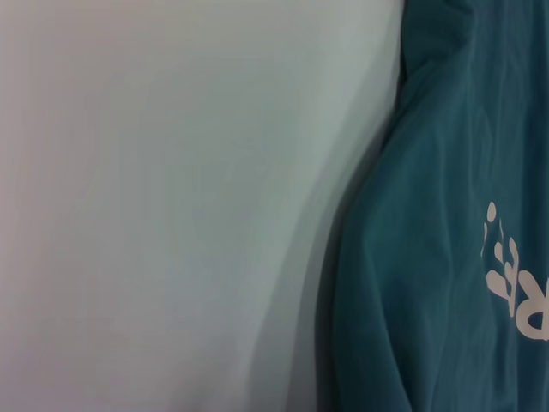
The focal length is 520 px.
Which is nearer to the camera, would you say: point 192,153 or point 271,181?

point 192,153

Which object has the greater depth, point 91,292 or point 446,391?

point 446,391

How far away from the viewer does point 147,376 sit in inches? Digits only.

5.2

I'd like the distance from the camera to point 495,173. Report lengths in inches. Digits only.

14.3

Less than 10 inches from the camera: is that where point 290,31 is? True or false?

True.

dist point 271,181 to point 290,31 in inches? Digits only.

2.2

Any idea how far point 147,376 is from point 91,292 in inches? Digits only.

1.1

